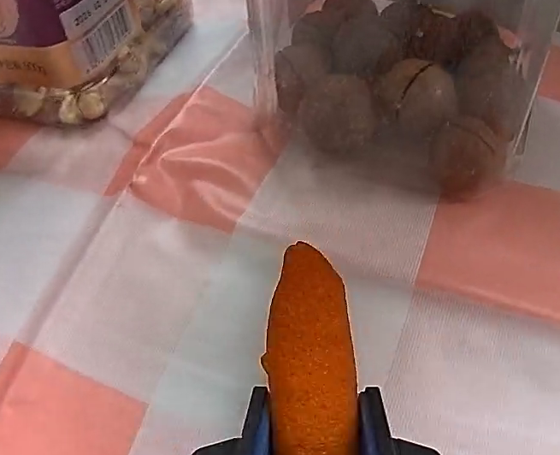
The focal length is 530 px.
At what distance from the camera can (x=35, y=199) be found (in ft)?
0.60

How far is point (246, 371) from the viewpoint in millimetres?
137

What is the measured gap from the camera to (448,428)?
123 mm

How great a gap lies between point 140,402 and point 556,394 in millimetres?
114

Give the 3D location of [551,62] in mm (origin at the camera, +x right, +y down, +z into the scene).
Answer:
(126, -81, 217)

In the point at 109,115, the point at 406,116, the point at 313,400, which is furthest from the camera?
the point at 109,115

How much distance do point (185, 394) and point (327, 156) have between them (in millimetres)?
93

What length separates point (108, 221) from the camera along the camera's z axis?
17.0 cm

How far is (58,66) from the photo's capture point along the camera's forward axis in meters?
0.18

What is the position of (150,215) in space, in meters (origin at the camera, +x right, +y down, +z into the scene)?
(-0.042, -0.004, 0.170)

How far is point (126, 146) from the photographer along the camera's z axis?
19.3 cm

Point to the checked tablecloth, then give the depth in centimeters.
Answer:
[491, 265], 15.1 centimeters

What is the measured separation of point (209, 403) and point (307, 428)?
39 mm

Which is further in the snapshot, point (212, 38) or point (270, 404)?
point (212, 38)

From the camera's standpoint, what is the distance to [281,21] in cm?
15.7

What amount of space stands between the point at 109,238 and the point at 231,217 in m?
0.04

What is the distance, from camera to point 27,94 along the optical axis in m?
0.20

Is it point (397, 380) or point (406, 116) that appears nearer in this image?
point (397, 380)
